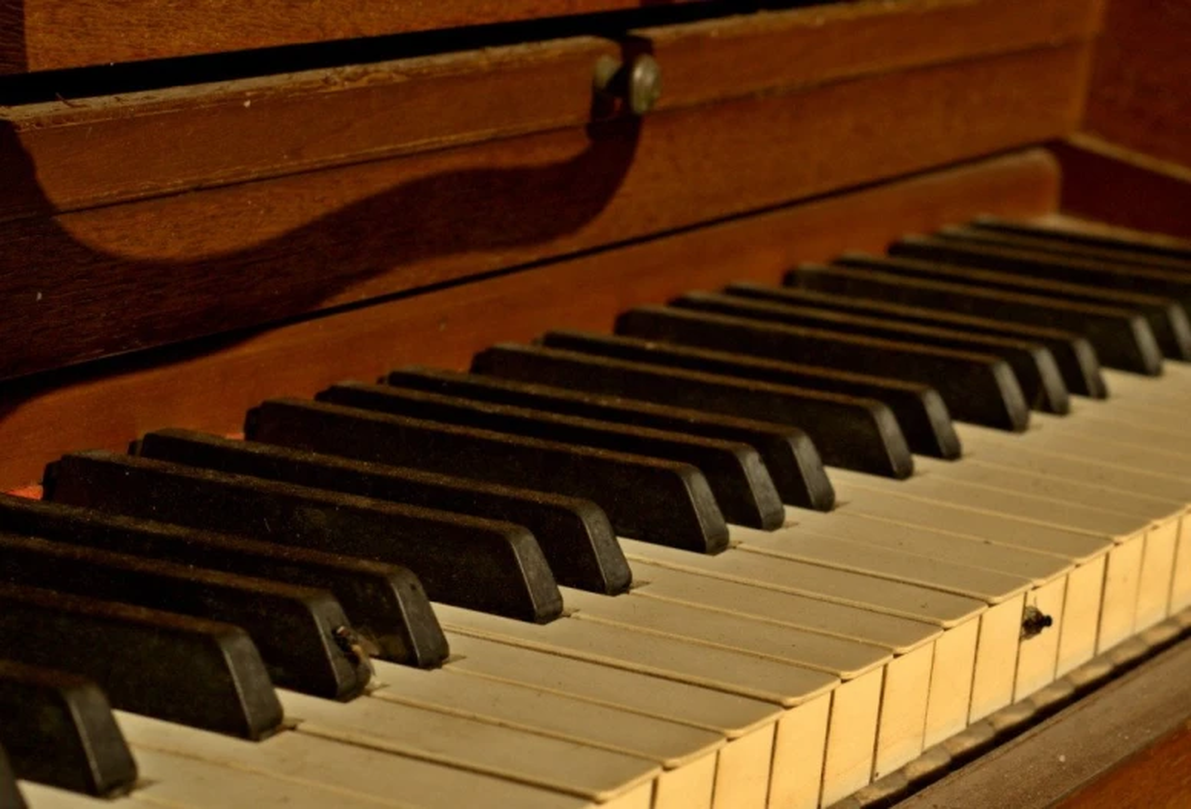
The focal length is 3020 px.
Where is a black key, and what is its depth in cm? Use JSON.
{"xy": [327, 525], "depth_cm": 47.4}
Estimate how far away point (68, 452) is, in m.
0.498
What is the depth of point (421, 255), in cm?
57.1
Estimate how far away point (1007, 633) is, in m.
0.490
